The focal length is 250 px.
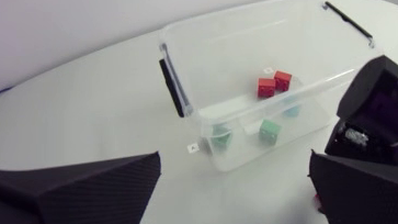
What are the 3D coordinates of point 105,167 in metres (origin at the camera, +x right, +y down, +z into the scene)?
(-0.030, 0.018, 0.074)

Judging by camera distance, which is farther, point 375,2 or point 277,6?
point 375,2

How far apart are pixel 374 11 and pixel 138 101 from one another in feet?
2.58

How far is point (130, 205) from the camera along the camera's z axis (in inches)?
3.27

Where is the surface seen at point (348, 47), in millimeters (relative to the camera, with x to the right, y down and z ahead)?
(233, -100, 331)

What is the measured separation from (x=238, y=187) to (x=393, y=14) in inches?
31.41

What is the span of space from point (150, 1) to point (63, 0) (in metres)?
0.23

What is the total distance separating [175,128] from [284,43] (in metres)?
0.25

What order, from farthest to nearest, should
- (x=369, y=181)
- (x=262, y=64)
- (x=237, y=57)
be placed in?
(x=262, y=64)
(x=237, y=57)
(x=369, y=181)

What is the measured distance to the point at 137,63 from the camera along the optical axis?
22.64 inches

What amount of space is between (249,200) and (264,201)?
0.92 inches

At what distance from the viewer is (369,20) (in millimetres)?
603

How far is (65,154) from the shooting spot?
0.44 meters

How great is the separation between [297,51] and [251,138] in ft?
0.64

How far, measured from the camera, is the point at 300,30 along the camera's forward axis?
0.41 m

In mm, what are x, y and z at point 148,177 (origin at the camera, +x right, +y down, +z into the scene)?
(-21, 27, 100)

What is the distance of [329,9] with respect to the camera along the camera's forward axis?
33.8cm

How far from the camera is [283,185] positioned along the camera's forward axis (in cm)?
36.1

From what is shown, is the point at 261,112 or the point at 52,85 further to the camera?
the point at 52,85

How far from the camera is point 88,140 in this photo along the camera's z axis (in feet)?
1.50

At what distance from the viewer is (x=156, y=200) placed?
373 mm

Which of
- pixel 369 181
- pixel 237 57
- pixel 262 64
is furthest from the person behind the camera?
pixel 262 64

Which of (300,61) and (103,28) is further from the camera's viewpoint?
(103,28)
